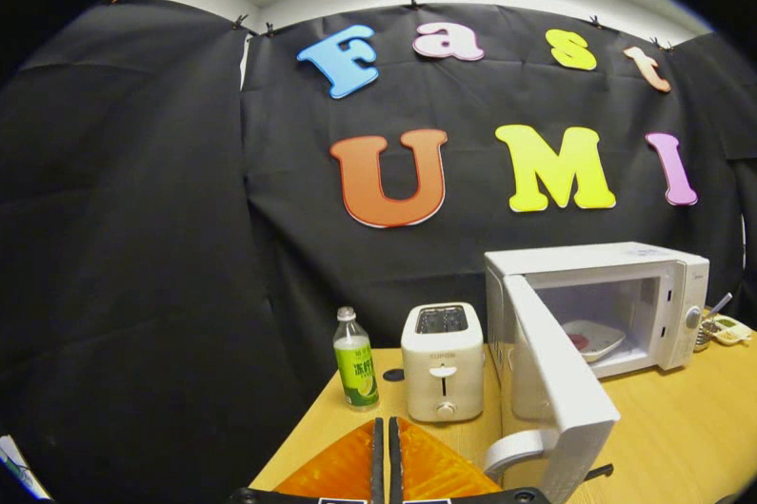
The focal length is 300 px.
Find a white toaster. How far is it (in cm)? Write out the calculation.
Location: (444, 362)
Endpoints: (404, 366), (483, 359)
Apparent size = sqrt((483 - 404)**2 + (366 - 359)**2) = 79 px
True size ~ 10.9 cm
Depth = focal length * true size / apparent size = 300 * 10.9 / 79 = 41.4 cm
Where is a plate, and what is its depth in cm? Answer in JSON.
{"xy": [592, 339], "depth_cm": 49.2}
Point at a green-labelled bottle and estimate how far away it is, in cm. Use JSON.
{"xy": [355, 362], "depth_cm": 44.6}
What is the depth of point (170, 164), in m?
0.483
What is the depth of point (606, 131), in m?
0.646
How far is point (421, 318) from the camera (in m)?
0.495
